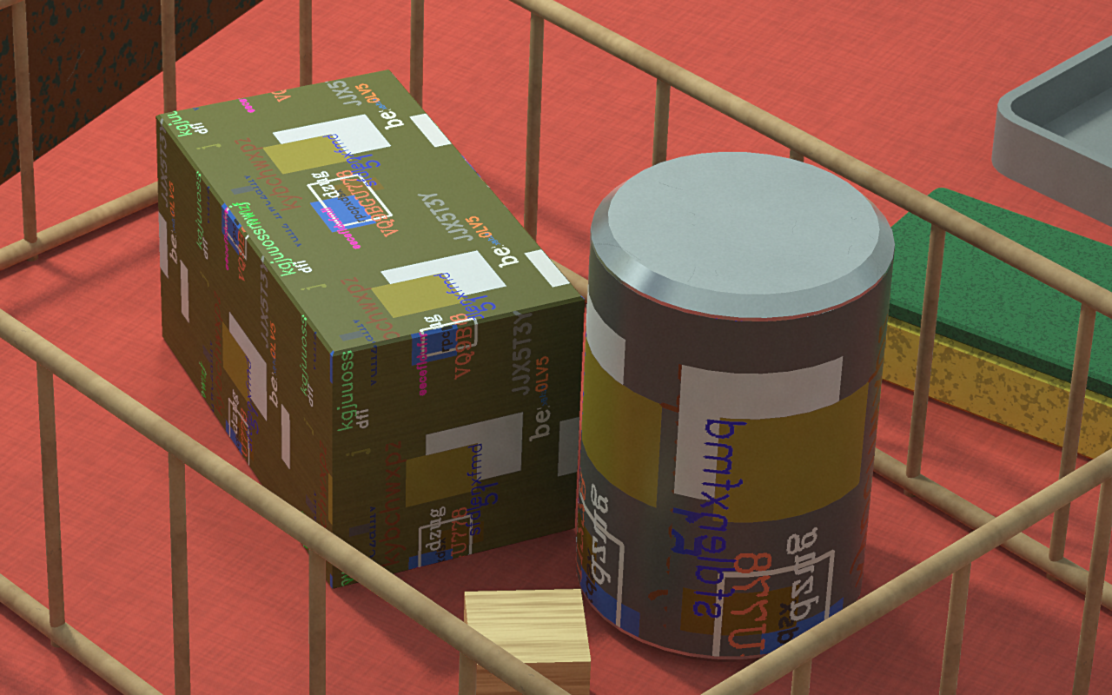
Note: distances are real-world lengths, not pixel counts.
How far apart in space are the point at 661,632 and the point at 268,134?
180 mm

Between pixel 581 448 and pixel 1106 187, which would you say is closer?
pixel 581 448

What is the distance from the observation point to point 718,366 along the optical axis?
0.897m

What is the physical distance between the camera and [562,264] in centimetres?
110.4

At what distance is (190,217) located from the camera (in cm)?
101.5

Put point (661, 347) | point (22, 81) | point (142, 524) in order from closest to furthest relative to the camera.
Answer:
point (661, 347)
point (142, 524)
point (22, 81)

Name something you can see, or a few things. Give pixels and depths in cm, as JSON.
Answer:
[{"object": "block", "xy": [533, 635], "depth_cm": 91.1}, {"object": "can", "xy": [730, 401], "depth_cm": 90.2}]

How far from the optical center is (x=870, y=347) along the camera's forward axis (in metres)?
0.913

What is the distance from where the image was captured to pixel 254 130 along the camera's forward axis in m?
1.018

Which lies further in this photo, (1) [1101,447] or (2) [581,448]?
(1) [1101,447]

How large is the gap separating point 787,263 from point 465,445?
10.9 centimetres

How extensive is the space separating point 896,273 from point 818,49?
181 mm

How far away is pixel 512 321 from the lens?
3.112 feet

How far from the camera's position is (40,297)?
3.544 ft

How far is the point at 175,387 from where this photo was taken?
1044 millimetres

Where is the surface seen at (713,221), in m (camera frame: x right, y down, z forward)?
(0.038, -0.030, 0.916)

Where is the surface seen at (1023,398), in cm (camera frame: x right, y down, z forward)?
(12.8, 1.4, 103.1)

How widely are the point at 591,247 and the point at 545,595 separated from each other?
0.086 meters
